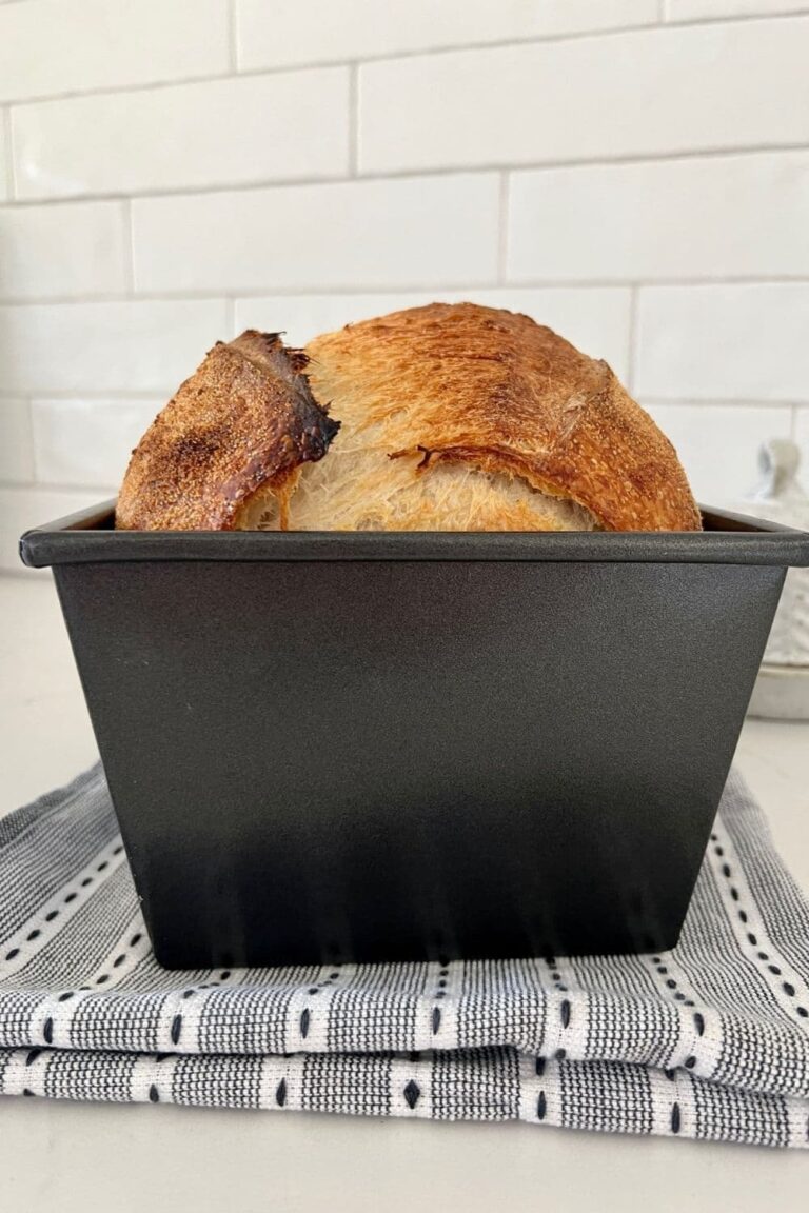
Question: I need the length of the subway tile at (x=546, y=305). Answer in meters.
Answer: around 0.177 m

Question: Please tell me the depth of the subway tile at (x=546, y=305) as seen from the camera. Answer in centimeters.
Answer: It's 62.0 cm away.

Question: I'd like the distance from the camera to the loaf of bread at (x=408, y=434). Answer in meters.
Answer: Its depth is about 0.315 m.

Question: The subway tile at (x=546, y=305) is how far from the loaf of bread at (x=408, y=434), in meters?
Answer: Best guess: 0.326 m.

